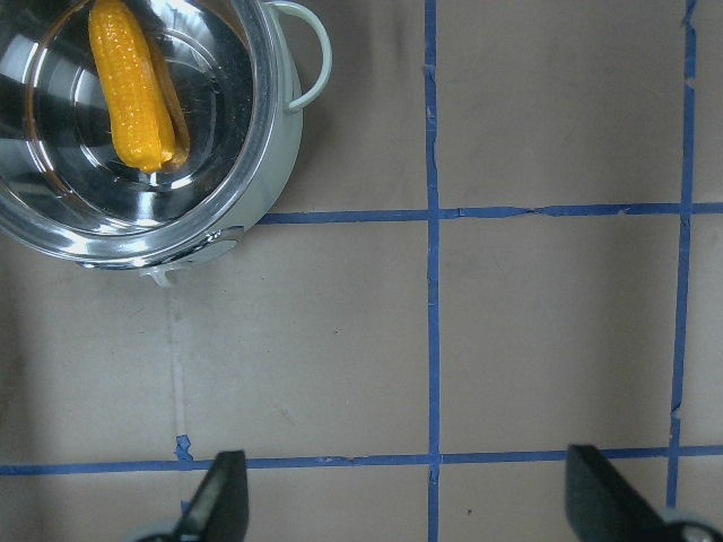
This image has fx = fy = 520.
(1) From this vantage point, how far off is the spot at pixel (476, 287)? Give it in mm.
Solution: Maybe 495 millimeters.
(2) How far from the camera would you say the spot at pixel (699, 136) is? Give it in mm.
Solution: 480 millimeters from the camera.
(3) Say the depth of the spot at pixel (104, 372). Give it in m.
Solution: Maybe 0.501 meters.
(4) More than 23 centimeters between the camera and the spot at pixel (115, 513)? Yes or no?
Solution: yes
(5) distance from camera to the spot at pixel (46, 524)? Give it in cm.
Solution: 51.7 centimeters.
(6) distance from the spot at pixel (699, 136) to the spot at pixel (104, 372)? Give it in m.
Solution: Approximately 0.603 meters.
